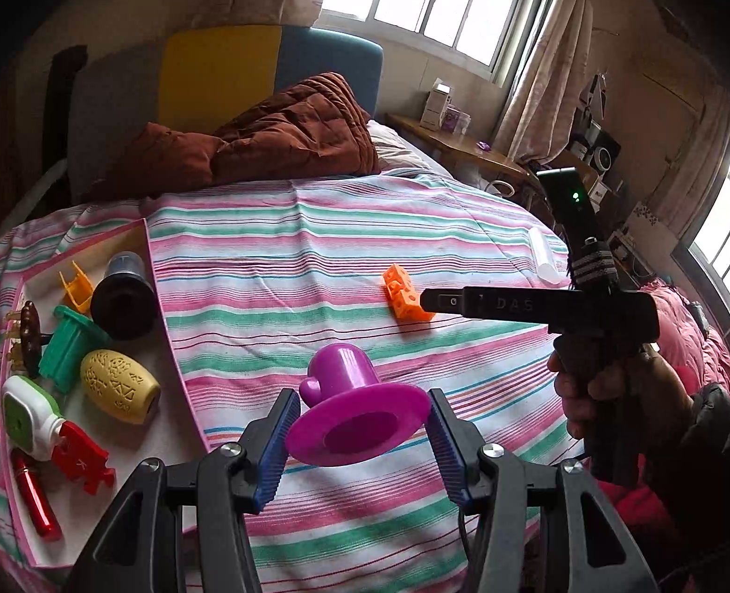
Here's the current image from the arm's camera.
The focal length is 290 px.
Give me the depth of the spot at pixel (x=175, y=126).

About 632 mm.

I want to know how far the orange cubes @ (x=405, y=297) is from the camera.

About 268 mm.

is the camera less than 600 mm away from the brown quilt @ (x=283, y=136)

Yep.

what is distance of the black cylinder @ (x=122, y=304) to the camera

About 157 mm.

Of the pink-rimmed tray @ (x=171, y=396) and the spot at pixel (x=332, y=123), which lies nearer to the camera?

The pink-rimmed tray @ (x=171, y=396).

